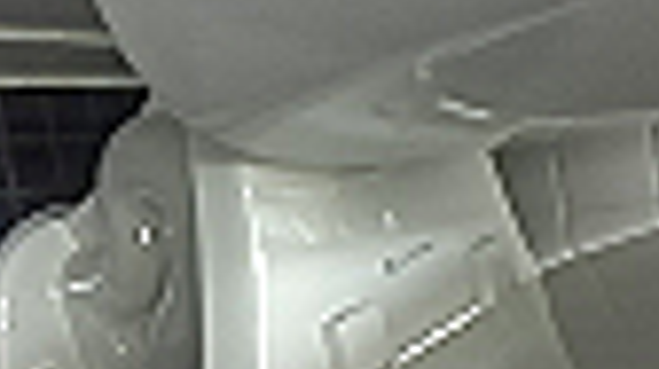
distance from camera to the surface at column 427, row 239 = 44.4 cm.
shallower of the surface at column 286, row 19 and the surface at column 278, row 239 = The surface at column 286, row 19.
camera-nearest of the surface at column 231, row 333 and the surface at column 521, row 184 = The surface at column 231, row 333.
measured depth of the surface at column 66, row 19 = 65.2 cm.
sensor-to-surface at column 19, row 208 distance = 69.5 cm.
